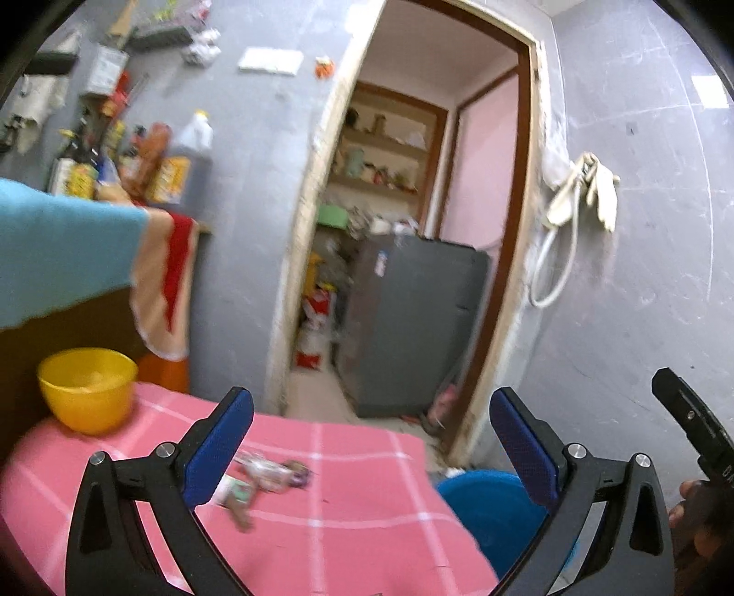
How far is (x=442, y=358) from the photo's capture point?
4.157 ft

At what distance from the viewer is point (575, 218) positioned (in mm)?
646

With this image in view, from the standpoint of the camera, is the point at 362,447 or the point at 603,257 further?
the point at 603,257

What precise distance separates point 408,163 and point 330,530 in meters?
2.234

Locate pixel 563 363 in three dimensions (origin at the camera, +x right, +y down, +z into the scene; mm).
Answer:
(621, 175, 727)

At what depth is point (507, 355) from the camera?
0.880 metres

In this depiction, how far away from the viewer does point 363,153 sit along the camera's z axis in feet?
6.061

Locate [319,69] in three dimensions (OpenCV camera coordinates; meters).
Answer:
(-0.131, -0.644, 0.545)

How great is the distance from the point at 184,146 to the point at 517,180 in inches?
40.81

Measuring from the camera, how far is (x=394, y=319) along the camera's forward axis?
115.8 centimetres

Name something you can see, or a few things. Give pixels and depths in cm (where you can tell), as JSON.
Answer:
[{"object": "pink checked tablecloth", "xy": [349, 518], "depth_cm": 21.5}, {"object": "blue bin", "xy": [491, 509], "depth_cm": 40.4}, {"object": "yellow bowl", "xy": [87, 390]}]

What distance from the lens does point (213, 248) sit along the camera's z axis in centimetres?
60.9

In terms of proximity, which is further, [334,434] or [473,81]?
[473,81]

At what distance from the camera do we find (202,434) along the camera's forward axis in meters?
0.070

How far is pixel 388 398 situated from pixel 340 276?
0.797m

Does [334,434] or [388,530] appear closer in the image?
[388,530]

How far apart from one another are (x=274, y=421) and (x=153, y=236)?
1.081 feet

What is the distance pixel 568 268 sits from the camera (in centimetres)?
71.5
